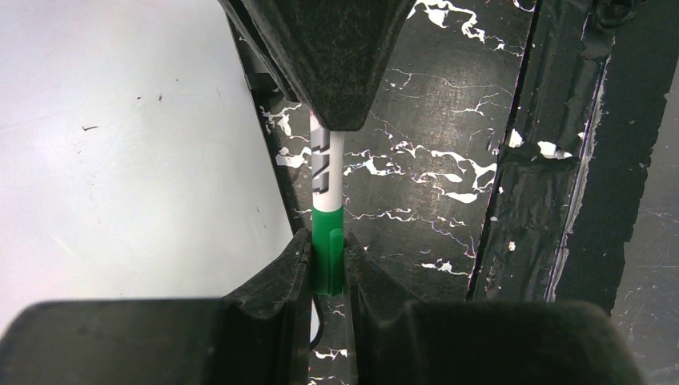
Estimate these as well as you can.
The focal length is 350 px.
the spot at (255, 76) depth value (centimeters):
27.7
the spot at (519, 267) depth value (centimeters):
30.4
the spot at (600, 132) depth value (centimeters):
29.3
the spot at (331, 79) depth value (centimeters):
7.9
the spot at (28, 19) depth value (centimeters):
17.4
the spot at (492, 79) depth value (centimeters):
29.6
